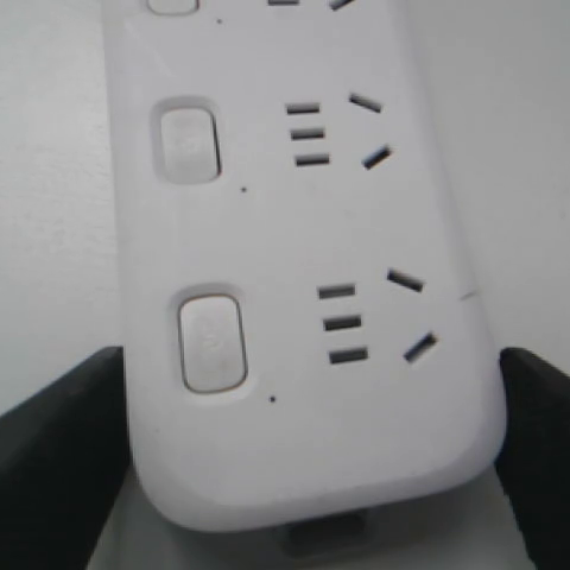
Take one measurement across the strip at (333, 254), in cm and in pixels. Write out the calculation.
Physical size ≈ 6.2 cm
Edge pixels: (119, 268), (462, 247)
Size in pixels = √((462 − 119)² + (268 − 247)²) = 344 px
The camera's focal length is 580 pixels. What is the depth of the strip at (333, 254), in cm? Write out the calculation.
Depth = focal length × physical size ÷ size in pixels = 580 × 6.2 ÷ 344 = 10.5 cm
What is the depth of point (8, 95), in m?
0.150
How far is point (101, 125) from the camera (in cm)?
15.0
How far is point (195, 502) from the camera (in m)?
0.090
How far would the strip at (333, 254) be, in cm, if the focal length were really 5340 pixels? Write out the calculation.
Depth = focal length × physical size ÷ size in pixels = 5340 × 6.2 ÷ 344 = 96.2 cm
